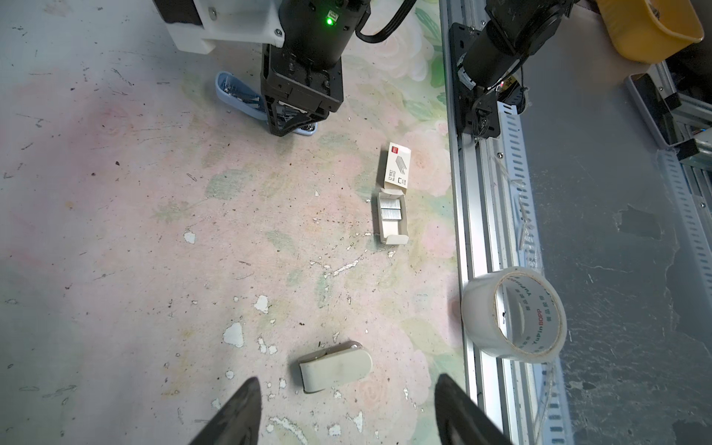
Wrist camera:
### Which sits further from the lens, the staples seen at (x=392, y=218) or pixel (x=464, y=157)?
pixel (x=464, y=157)

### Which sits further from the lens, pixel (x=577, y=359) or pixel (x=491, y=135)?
pixel (x=491, y=135)

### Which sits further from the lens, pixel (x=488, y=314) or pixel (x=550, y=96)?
pixel (x=550, y=96)

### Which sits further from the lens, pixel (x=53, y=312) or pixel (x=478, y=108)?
pixel (x=478, y=108)

